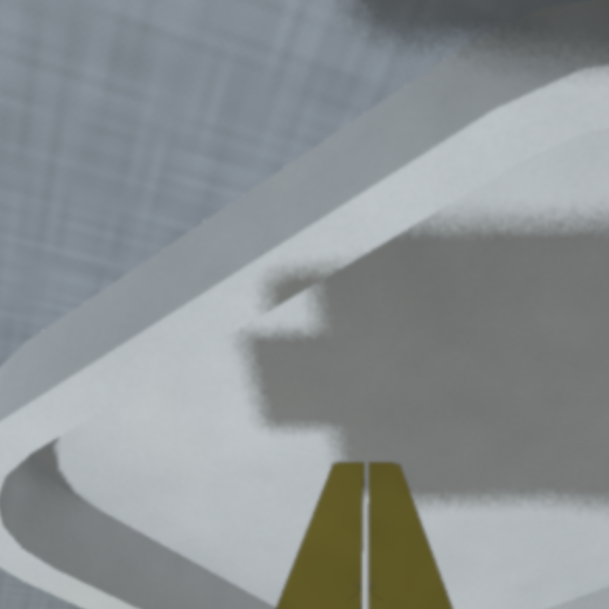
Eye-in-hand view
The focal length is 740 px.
Estimate how far from the lens the tray at <500, 361> is. A rough figure will do. Say it as you would aloud.
One hundred thirty-two millimetres.
quick check: the spot at <85, 322> or the spot at <303, 197> closer to cam?
The spot at <303, 197>.
How far is the spot at <218, 204> from me, looking through this camera? A rough figure will do. Say it as you would aloud.
One hundred fourteen millimetres.
I need to know if the spot at <444, 365> is closer than 100 millimetres to the camera.
No.
More than 200 millimetres between the camera and the spot at <380, 253>?
No.
is the spot at <88, 324> further away than 240 millimetres from cam
No.
Tell me how far into the scene the spot at <243, 112> sits, measured from the camera. A rough figure will do. Say it as you would aloud.
One hundred three millimetres.
